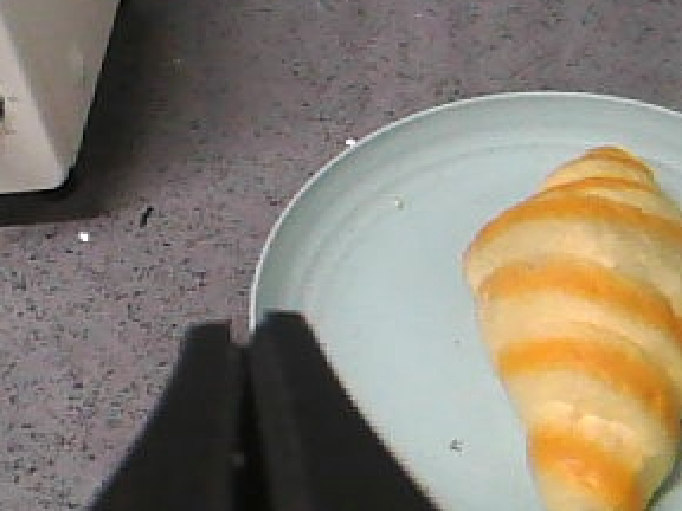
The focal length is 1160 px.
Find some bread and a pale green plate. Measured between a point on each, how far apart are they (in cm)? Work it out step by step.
Bread: pixel (605, 299), depth ≈ 35.8 cm
Pale green plate: pixel (363, 251), depth ≈ 44.4 cm
Difference in the image plane ≈ 6.6 cm
Depth difference = 44.4 − 35.8 = 8.6 cm
Total distance = √(difference in the image plane² + depth difference²) = √(6.6² + 8.6²) = 10.8 cm
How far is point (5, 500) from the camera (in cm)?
39.5
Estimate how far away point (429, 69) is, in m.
0.529
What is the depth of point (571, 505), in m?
0.335
